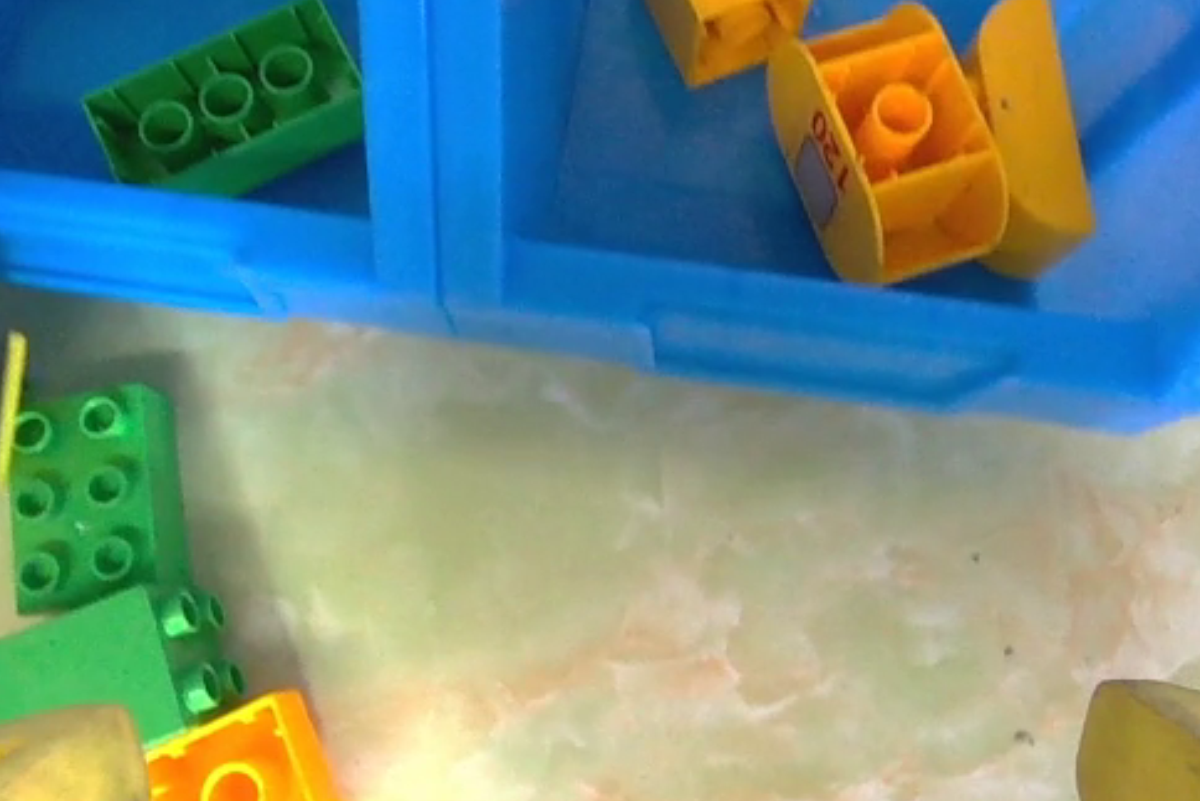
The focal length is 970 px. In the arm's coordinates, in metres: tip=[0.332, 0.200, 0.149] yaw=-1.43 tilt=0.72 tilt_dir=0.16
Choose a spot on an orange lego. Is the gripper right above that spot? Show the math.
Orange lego: pixel (241, 784)
Spot straight below the gripper: (621, 688)
Offset right in the picture: about -0.080 m
Offset up in the picture: about -0.017 m
Picture right, in the arm's axes = (cos(yaw), sin(yaw)) = (cos(-1.43), sin(-1.43)) = (0.140, -0.990)
Picture up, in the arm's axes = (-sin(yaw), cos(yaw)) = (0.990, 0.140)
Move = offset right * picture right + offset up * picture up = -0.080 * (0.140, -0.990) + (-0.017) * (0.990, 0.140) = (-0.028, 0.077) m
Goal = tip + move = (0.332, 0.200) + (-0.028, 0.077) = (0.304, 0.277) m
Length of the move = sqrt((-0.028)^2 + 0.077^2) = 0.082 m
Lined up (within 0.02 m)? 0.082 >= 0.02, so no
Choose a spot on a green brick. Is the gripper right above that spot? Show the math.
Green brick: pixel (264, 100)
Spot straight below the gripper: (621, 688)
Offset right in the picture: about -0.083 m
Offset up in the picture: about 0.141 m
Picture right, in the arm's axes = (cos(yaw), sin(yaw)) = (cos(-1.43), sin(-1.43)) = (0.140, -0.990)
Picture up, in the arm's axes = (-sin(yaw), cos(yaw)) = (0.990, 0.140)
Move = offset right * picture right + offset up * picture up = -0.083 * (0.140, -0.990) + 0.141 * (0.990, 0.140) = (0.128, 0.102) m
Goal = tip + move = (0.332, 0.200) + (0.128, 0.102) = (0.460, 0.302) m
Length of the move = sqrt(0.128^2 + 0.102^2) = 0.164 m
Lined up (within 0.02 m)? 0.164 >= 0.02, so no
